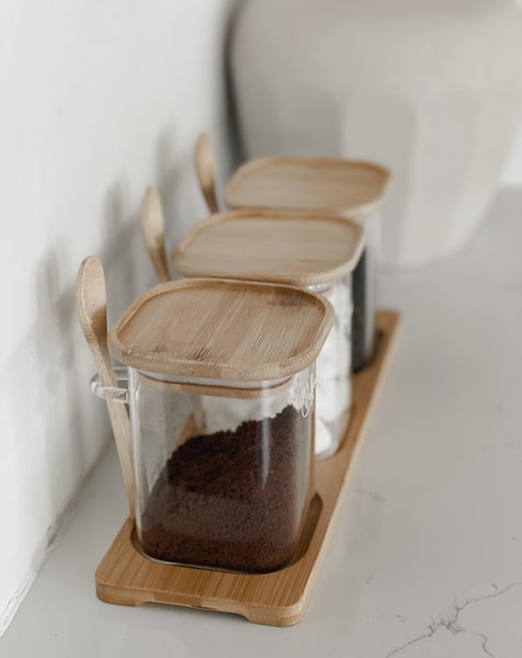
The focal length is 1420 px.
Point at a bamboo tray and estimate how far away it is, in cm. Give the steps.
Pixel: (256, 589)
Edges: (120, 604), (398, 324)
Span in pixels = √((398 - 120)² + (604 - 324)²) = 395 px
Actual span ≈ 17.3 cm
Depth = focal length × actual span / span in pixels = 1420 × 17.3 / 395 = 62.2 cm
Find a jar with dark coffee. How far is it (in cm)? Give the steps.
Pixel: (222, 419)
Edges: (222, 281), (222, 568)
Span in pixels = 568 - 281 = 287 px
Actual span ≈ 12.5 cm
Depth = focal length × actual span / span in pixels = 1420 × 12.5 / 287 = 61.8 cm
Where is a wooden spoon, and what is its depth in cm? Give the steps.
Pixel: (102, 359)
Edges: (84, 260), (133, 517)
Span in pixels = √((133 - 84)² + (517 - 260)²) = 262 px
Actual span ≈ 11.2 cm
Depth = focal length × actual span / span in pixels = 1420 × 11.2 / 262 = 60.7 cm
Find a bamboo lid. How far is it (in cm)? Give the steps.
Pixel: (223, 329)
Edges: (109, 333), (330, 327)
Span in pixels = √((330 - 109)² + (333 - 327)²) = 221 px
Actual span ≈ 9.5 cm
Depth = focal length × actual span / span in pixels = 1420 × 9.5 / 221 = 61.0 cm
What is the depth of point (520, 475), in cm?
70.4
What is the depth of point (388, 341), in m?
0.823
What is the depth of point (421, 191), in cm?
91.3
